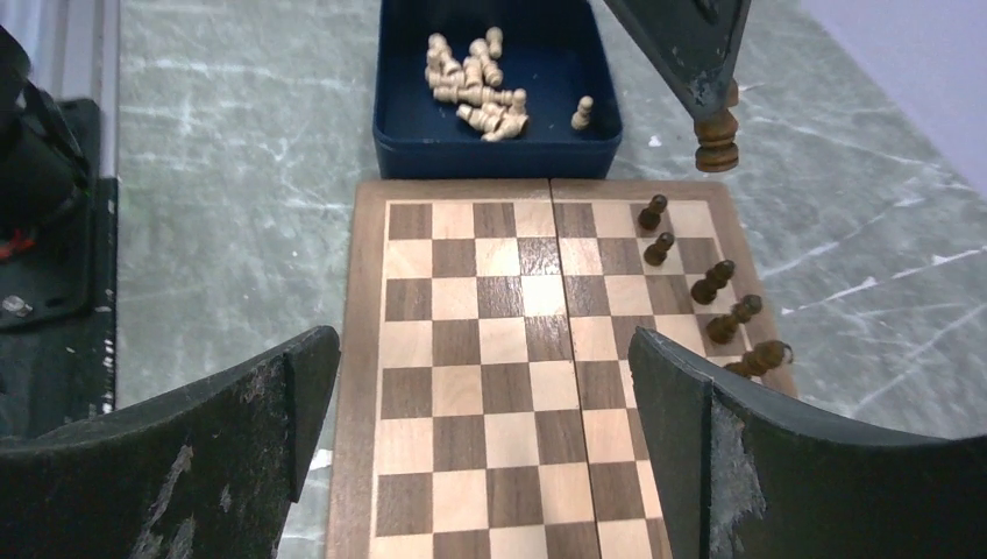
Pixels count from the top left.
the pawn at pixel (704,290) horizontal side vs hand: right
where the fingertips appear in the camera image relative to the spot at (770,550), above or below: above
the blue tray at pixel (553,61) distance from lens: 49 centimeters
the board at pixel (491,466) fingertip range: 16 centimeters
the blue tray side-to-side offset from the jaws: right: 5 centimeters
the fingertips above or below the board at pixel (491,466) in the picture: above
